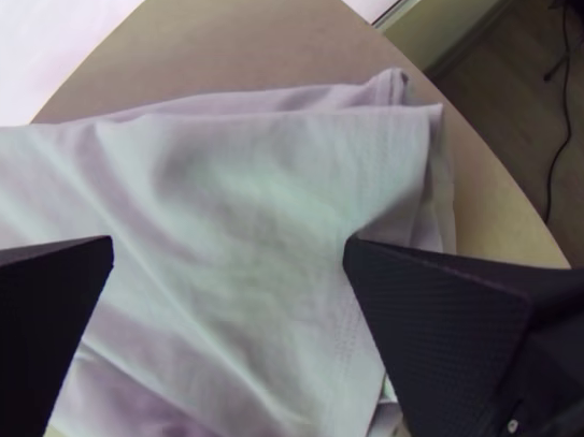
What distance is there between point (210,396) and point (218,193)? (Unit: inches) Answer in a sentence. Point (210,396) and point (218,193) sit about 3.1 in from each other.
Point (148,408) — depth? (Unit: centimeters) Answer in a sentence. The camera sees point (148,408) at a depth of 13.5 cm.
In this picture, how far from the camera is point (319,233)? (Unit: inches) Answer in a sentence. From where the picture was taken, point (319,233) is about 4.5 in away.
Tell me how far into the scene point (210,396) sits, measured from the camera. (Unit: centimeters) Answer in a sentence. From where the picture was taken, point (210,396) is about 13.1 cm away.
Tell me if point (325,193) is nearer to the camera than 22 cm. yes
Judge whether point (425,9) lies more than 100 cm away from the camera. no
